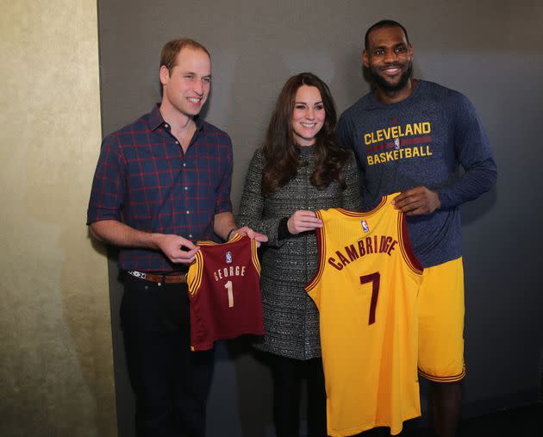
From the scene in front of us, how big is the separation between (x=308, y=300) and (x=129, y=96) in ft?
3.80

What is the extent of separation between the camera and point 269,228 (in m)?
2.06

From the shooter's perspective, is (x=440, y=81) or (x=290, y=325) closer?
(x=290, y=325)

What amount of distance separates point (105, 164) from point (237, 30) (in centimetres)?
91

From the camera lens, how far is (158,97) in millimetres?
2316

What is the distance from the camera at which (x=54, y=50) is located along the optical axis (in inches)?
86.0

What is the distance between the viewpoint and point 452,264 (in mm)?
2189

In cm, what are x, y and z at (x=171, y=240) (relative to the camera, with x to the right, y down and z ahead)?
(-35, 8, 187)

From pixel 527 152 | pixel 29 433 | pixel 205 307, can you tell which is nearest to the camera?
pixel 205 307

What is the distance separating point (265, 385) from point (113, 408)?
74 cm

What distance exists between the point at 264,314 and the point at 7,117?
1346 mm

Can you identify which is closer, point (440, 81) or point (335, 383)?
point (335, 383)

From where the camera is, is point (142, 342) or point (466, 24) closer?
point (142, 342)

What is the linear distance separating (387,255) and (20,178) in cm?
157

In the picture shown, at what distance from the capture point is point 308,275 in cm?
208

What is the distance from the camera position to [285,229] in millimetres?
2021

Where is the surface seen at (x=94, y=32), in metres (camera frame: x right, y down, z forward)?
(-0.74, -0.78, 2.20)

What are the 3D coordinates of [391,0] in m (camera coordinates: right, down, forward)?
(0.59, -1.08, 2.59)

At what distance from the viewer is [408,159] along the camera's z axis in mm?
2176

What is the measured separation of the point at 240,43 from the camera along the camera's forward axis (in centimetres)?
240

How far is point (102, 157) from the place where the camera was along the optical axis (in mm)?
1976

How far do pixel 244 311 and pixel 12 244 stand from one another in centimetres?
107

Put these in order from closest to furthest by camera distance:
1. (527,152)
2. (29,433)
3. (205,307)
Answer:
(205,307)
(29,433)
(527,152)
